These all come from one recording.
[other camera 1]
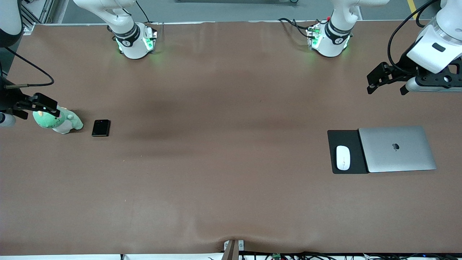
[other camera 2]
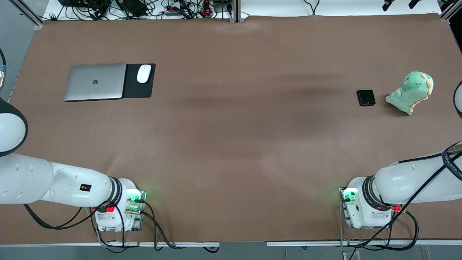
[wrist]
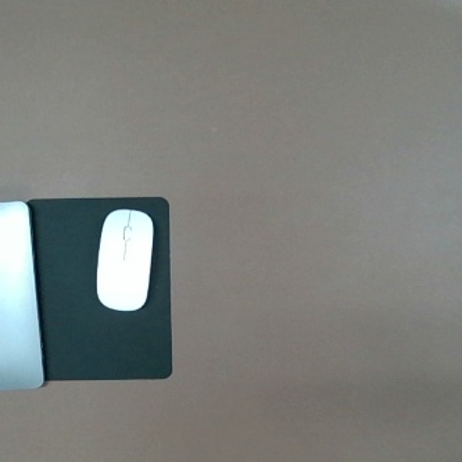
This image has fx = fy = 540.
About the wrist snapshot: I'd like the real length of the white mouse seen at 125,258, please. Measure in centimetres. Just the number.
11.2
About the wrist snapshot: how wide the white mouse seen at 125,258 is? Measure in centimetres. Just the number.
6.1
